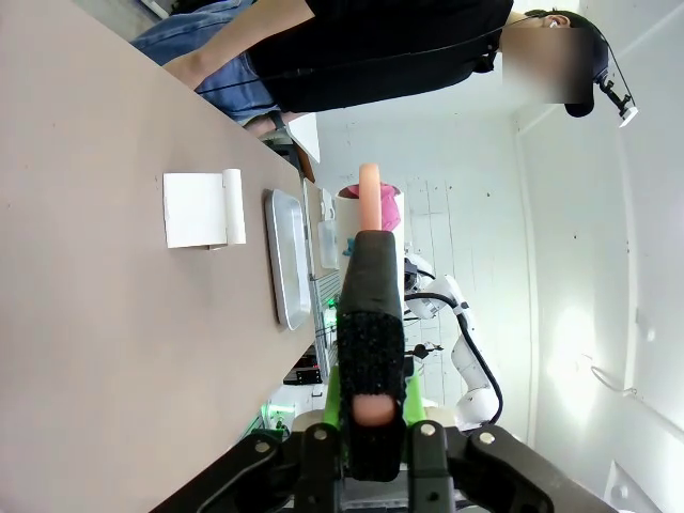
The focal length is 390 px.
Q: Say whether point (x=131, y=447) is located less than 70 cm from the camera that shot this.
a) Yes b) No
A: a
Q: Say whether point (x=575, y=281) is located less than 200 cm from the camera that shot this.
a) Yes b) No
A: b
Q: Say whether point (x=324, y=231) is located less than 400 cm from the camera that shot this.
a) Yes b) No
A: a
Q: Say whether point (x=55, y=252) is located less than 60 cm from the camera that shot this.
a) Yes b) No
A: a
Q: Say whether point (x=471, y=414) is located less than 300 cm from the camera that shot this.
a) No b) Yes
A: b
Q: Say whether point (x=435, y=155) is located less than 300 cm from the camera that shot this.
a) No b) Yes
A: a
